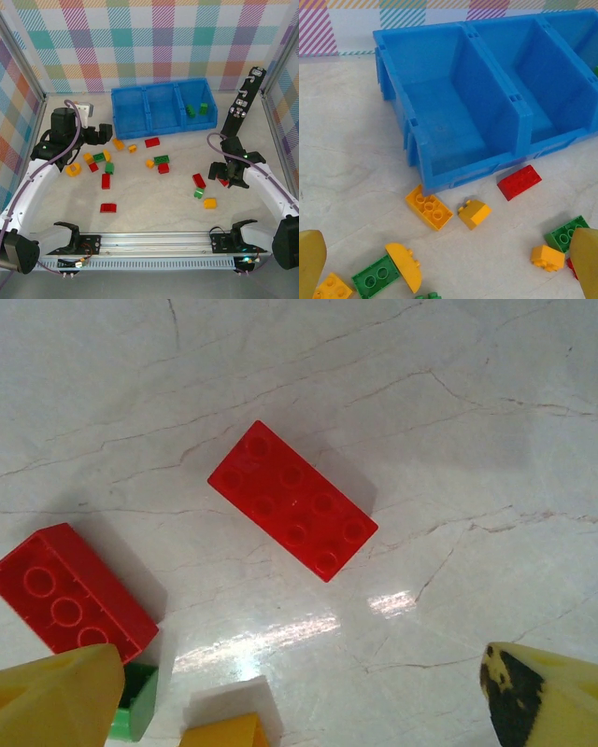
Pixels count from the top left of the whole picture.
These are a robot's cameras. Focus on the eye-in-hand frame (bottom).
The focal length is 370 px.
the central red brick near (293, 500) estimated length:
63 mm
estimated width of the central red brick near (293, 500):
31 mm
